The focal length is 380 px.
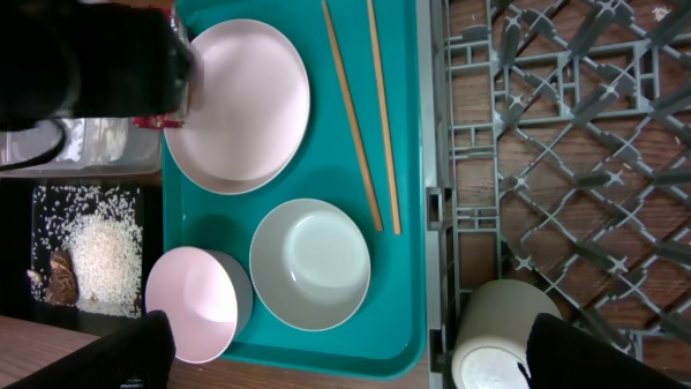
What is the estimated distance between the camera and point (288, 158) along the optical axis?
1.222 feet

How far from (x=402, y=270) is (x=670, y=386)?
0.296 meters

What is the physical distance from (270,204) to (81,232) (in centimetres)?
29.4

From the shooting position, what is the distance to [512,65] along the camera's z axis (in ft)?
0.997

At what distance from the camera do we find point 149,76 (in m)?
0.232

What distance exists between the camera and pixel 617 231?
0.934ft

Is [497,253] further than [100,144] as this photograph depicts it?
No

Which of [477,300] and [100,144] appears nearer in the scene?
[477,300]

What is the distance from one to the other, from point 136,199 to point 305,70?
0.904 ft

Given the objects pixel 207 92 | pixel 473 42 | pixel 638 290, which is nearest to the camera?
pixel 638 290

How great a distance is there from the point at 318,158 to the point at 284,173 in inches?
1.67

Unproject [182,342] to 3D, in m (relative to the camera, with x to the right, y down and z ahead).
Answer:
(-0.175, 0.159, 0.402)

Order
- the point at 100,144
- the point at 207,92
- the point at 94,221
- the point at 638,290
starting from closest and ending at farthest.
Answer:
the point at 638,290, the point at 100,144, the point at 207,92, the point at 94,221

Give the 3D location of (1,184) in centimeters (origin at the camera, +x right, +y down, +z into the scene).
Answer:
(-46.7, -1.4, 50.8)

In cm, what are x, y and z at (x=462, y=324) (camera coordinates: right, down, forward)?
(8.4, 9.4, 26.6)

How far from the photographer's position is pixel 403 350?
0.352m

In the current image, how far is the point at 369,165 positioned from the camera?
1.194ft

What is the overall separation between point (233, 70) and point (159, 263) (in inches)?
8.74

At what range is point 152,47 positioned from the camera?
0.231 m

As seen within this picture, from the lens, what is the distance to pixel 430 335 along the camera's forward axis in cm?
24.9

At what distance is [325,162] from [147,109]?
0.590ft

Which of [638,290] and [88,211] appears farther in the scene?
[88,211]

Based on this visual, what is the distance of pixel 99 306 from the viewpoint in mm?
489
